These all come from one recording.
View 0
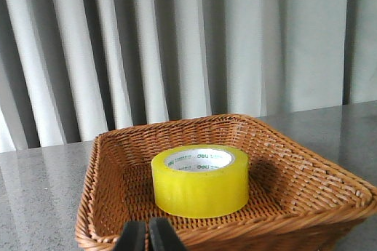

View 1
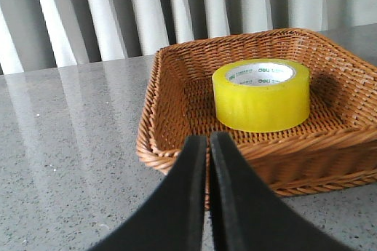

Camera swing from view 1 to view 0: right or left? right
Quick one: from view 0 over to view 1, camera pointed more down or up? down
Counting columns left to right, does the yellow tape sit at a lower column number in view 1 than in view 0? no
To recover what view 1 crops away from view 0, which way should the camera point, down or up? up
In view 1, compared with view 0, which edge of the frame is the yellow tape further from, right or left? left
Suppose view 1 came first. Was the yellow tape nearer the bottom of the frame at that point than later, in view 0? no
